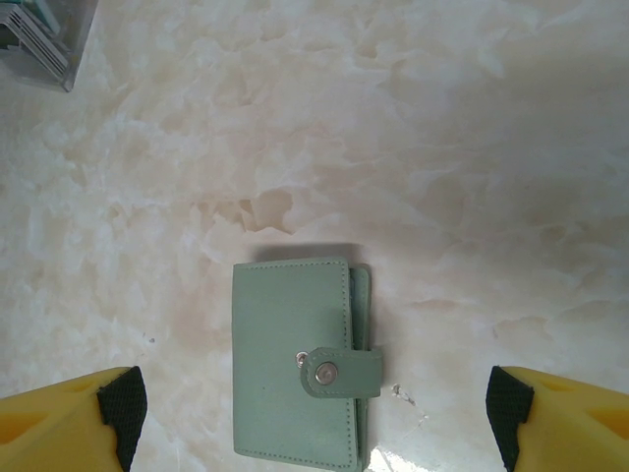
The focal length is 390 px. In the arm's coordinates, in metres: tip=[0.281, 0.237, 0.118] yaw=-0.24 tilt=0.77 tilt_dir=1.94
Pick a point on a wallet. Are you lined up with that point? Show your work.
Wallet: at (307, 369)
Going straight down, the gripper lands at: (424, 342)
Offset right in the picture ≈ -0.040 m
Offset up in the picture ≈ -0.009 m
Picture right, in the arm's axes = (cos(yaw), sin(yaw)) = (cos(-0.24), sin(-0.24)) = (0.971, -0.238)
Picture up, in the arm's axes = (-sin(yaw), cos(yaw)) = (0.238, 0.971)
Move = offset right * picture right + offset up * picture up = -0.040 * (0.971, -0.238) + (-0.009) * (0.238, 0.971) = (-0.041, 0.001) m
Target = tip + move = (0.281, 0.237) + (-0.041, 0.001) = (0.240, 0.238) m
Length of the move = sqrt((-0.041)^2 + 0.001^2) = 0.041 m
Lined up (within 0.02 m)? 0.041 >= 0.02, so no
